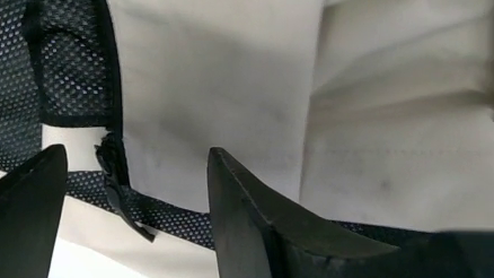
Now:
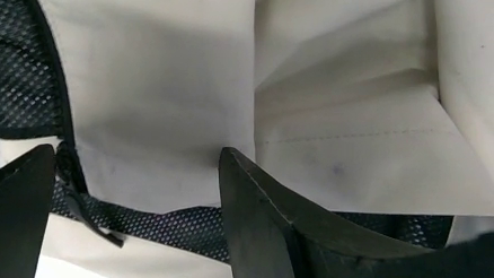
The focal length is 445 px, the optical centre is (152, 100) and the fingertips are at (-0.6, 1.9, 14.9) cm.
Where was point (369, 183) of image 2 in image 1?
[417, 200]
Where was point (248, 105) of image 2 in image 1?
[302, 113]
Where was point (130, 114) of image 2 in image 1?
[181, 111]
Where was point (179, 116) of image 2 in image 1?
[229, 118]
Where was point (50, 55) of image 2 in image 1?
[106, 47]
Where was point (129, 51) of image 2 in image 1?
[188, 49]
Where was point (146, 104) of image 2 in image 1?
[198, 103]
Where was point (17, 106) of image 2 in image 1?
[69, 95]
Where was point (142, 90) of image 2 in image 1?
[196, 89]
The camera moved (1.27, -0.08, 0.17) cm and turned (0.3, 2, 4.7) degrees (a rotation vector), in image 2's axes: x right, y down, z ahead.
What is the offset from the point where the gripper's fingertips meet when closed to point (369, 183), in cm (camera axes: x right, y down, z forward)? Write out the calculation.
Same point in image 1: (417, 200)
Lens distortion: small
With the camera's turn undone = (417, 200) rotated by (-0.3, -2, -4.7) degrees = (404, 179)
Parallax in x = 404 - 369 = 35 px
Pixels from centre = 404 - 152 = 252 px
Depth = (focal length × move right - pixels from centre × move ahead) / parallax = (445 × 1.27 - 252 × 0.17) / 35 = (565.15 - 42.84) / 35 = 522.31 / 35 = 14.9 cm
Right of the camera = (x - centre x) × depth / focal length = (369 - 152) × 14.9 / 445 = 7.3 cm
Down from the camera = (y - centre y) × depth / focal length = (183 - 100) × 14.9 / 445 = 2.8 cm
From the fingertips = (right, down, depth) - fingertips = (7.3, 2.8, 14.9) - (-0.6, 1.9, 14.9) = (7.9, 0.9, 0.0) cm
If I closed now, would that point be between the fingertips? no
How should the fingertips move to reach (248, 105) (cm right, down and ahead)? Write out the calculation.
Same point in image 1: (302, 113)
Lens distortion: small
With the camera's turn undone = (302, 113) rotated by (-0.3, -2, -4.7) degrees = (286, 104)
Parallax in x = 286 - 248 = 38 px
Pixels from centre = 286 - 152 = 134 px
Depth = (focal length × move right - pixels from centre × move ahead) / parallax = (445 × 1.27 - 134 × 0.17) / 38 = (565.15 - 22.78) / 38 = 542.37 / 38 = 14.3 cm
Right of the camera = (x - centre x) × depth / focal length = (248 - 152) × 14.3 / 445 = 3.1 cm
Down from the camera = (y - centre y) × depth / focal length = (105 - 100) × 14.3 / 445 = 0.2 cm
From the fingertips = (right, down, depth) - fingertips = (3.1, 0.2, 14.3) - (-0.6, 1.9, 14.9) = (3.7, -1.7, -0.6) cm
If I closed now, would that point be between the fingertips? maybe
